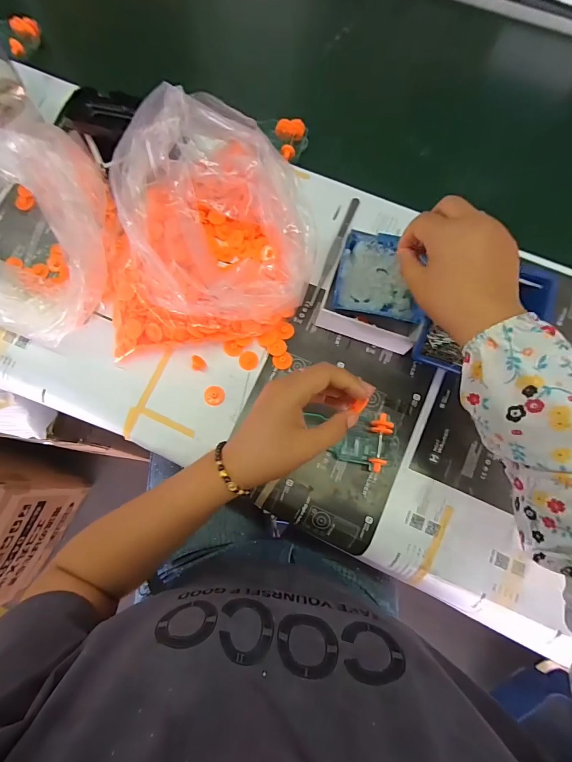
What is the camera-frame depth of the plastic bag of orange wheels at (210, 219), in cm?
37.4
